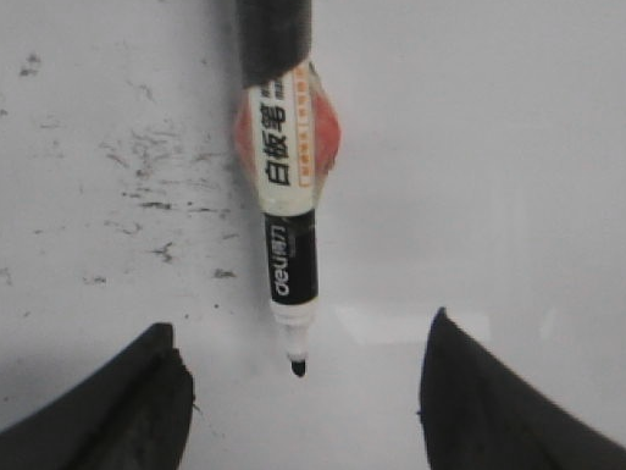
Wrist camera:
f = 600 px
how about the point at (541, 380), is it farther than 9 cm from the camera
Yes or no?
Yes
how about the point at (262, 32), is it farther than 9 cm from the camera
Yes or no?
Yes
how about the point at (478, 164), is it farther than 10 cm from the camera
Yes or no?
Yes
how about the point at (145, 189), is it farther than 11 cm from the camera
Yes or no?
Yes
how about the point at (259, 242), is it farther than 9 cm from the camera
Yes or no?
Yes
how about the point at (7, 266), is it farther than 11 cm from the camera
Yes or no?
Yes
